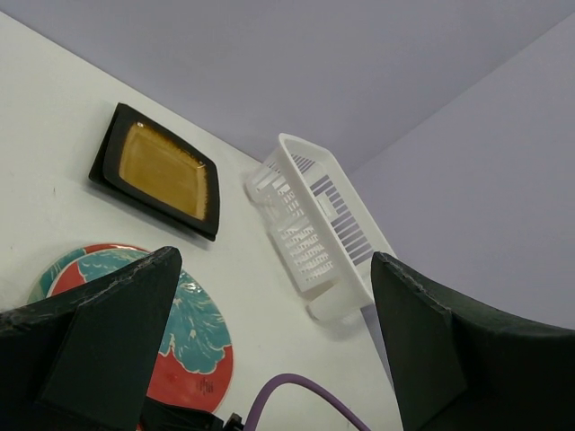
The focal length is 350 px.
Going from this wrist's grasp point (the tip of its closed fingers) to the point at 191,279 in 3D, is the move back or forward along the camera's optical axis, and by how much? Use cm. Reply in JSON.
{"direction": "forward", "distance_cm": 32.0}

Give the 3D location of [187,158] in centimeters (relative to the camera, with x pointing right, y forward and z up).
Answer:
(-18.2, 64.0, 11.0)

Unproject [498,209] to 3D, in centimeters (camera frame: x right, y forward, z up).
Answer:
(48.6, 80.8, 2.1)

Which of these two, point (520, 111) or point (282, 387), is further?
point (520, 111)

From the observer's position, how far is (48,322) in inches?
2.73

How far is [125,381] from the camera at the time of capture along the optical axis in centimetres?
10.2

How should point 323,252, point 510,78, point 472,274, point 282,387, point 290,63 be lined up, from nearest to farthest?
point 282,387, point 323,252, point 290,63, point 472,274, point 510,78

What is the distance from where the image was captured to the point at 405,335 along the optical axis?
0.108 m

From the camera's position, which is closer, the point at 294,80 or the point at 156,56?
the point at 156,56

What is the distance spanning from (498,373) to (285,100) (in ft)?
2.647

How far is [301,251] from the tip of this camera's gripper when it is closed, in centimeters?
56.5

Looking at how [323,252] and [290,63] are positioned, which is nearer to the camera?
[323,252]

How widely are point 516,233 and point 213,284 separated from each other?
2.178 feet

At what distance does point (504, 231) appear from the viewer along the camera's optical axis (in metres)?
0.788

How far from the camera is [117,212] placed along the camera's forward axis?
0.481 metres

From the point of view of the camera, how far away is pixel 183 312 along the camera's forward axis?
43.7 cm

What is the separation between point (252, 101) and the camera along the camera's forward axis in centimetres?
78.6

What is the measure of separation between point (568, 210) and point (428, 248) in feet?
0.966

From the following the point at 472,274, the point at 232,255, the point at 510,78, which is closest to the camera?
the point at 232,255

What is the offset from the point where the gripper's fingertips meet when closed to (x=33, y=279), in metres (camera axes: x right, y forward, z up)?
(-0.250, 0.203, -0.045)

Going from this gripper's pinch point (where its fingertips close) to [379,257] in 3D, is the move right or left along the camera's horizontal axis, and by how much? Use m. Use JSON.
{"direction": "right", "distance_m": 0.043}

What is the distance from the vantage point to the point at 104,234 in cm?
44.5

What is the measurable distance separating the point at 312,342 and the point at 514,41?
867 millimetres

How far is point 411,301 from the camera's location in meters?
0.103

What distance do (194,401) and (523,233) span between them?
0.745 m

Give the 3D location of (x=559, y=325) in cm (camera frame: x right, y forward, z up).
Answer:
(53.3, 68.4, -20.9)

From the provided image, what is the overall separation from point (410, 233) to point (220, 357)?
653 mm
